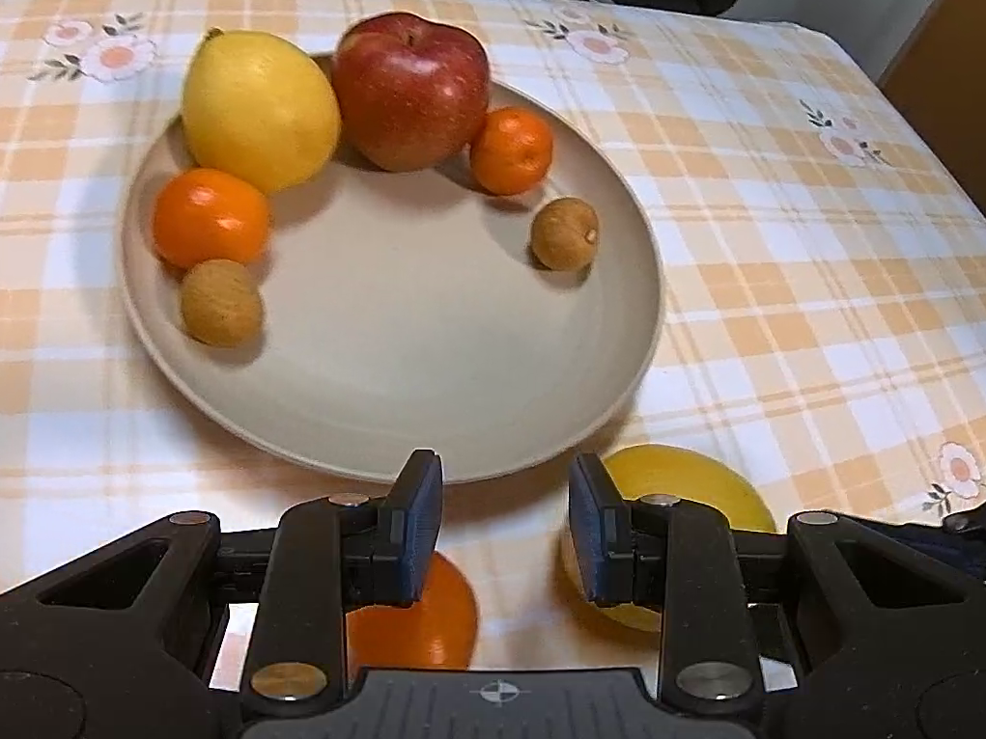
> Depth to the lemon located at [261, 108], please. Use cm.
22.8 cm
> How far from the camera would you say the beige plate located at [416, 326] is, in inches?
9.9 in
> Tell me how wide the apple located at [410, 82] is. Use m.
0.057 m
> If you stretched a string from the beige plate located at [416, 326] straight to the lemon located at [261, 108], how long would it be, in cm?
9.2 cm
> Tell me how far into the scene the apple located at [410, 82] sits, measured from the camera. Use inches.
9.7 in
